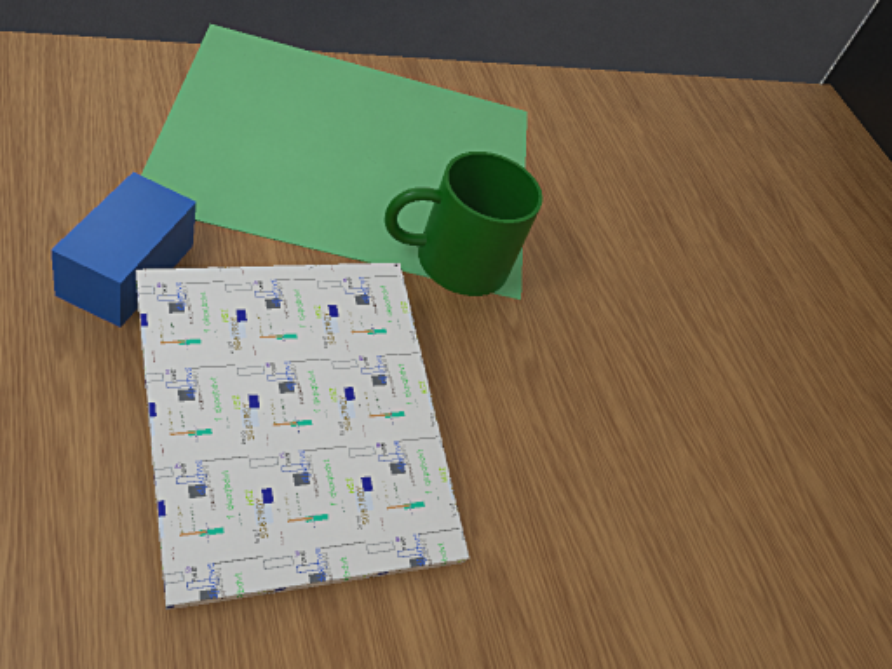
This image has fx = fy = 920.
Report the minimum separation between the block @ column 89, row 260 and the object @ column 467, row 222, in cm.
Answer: 14
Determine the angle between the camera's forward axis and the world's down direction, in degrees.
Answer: 42
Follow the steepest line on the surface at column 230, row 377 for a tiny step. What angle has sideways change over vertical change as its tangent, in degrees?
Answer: 80
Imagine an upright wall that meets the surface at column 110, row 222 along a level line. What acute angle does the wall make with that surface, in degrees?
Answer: 90
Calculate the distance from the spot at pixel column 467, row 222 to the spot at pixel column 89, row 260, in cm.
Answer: 26
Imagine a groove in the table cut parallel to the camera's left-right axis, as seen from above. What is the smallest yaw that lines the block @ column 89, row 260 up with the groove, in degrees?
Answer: 69
